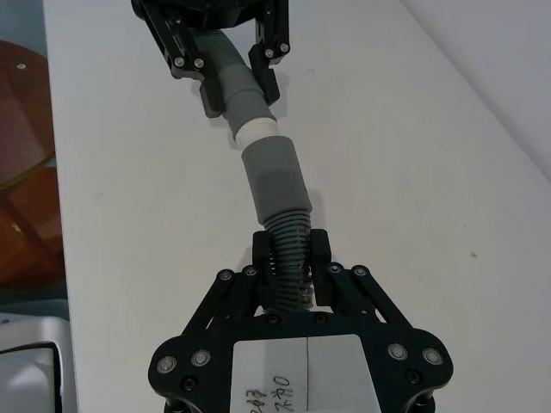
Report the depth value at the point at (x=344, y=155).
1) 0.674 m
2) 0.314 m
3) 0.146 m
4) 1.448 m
2)
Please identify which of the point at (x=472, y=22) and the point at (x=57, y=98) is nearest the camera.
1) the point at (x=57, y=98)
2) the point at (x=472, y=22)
1)
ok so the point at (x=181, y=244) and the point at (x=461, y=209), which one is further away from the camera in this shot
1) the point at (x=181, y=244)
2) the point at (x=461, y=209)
2)
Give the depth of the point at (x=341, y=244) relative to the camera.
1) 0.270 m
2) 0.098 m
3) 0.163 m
1)
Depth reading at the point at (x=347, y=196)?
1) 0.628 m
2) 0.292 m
2)
